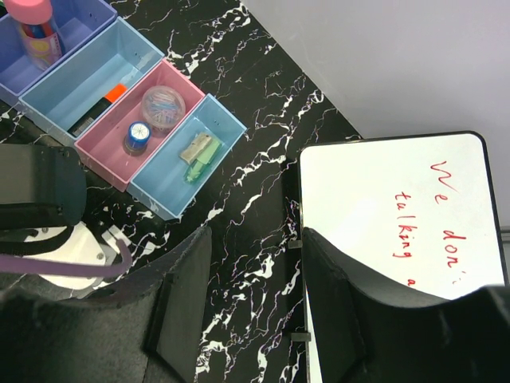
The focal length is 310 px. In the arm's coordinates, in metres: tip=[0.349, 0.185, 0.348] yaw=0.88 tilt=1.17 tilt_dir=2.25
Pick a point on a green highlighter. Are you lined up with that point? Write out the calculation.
Green highlighter: pixel (199, 167)
Where the gripper would land if lowered vertically: (157, 262)
Offset right in the image ≈ 0.049 m
Offset up in the image ≈ 0.143 m
Image right, in the arm's axes = (cos(yaw), sin(yaw)) = (cos(0.88), sin(0.88)) = (0.637, 0.771)
Image up, in the arm's axes = (-sin(yaw), cos(yaw)) = (-0.771, 0.637)
Move = offset right × image right + offset up × image up = 0.049 × (0.637, 0.771) + 0.143 × (-0.771, 0.637) = (-0.079, 0.129) m
Goal = tip + move = (0.349, 0.185) + (-0.079, 0.129) = (0.270, 0.314) m
Length of the move = √((-0.079)² + 0.129²) = 0.151 m
Lined up (within 0.02 m)? 0.151 ≥ 0.02, so no
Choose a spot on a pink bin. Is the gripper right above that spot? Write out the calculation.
Pink bin: pixel (100, 148)
Where the gripper would land if lowered vertically: (157, 262)
Offset right in the image ≈ -0.091 m
Offset up in the image ≈ 0.154 m
Image right, in the arm's axes = (cos(yaw), sin(yaw)) = (cos(0.88), sin(0.88)) = (0.637, 0.771)
Image up, in the arm's axes = (-sin(yaw), cos(yaw)) = (-0.771, 0.637)
Move = offset right × image right + offset up × image up = -0.091 × (0.637, 0.771) + 0.154 × (-0.771, 0.637) = (-0.177, 0.028) m
Goal = tip + move = (0.349, 0.185) + (-0.177, 0.028) = (0.172, 0.213) m
Length of the move = √((-0.177)² + 0.028²) = 0.179 m
Lined up (within 0.02 m)? 0.179 ≥ 0.02, so no
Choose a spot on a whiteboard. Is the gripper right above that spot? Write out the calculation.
Whiteboard: pixel (404, 203)
Where the gripper would land if lowered vertically: (157, 262)
Offset right in the image ≈ 0.357 m
Offset up in the image ≈ 0.092 m
Image right, in the arm's axes = (cos(yaw), sin(yaw)) = (cos(0.88), sin(0.88)) = (0.637, 0.771)
Image up, in the arm's axes = (-sin(yaw), cos(yaw)) = (-0.771, 0.637)
Move = offset right × image right + offset up × image up = 0.357 × (0.637, 0.771) + 0.092 × (-0.771, 0.637) = (0.156, 0.334) m
Goal = tip + move = (0.349, 0.185) + (0.156, 0.334) = (0.505, 0.519) m
Length of the move = √(0.156² + 0.334²) = 0.369 m
Lined up (within 0.02 m)? 0.369 ≥ 0.02, so no
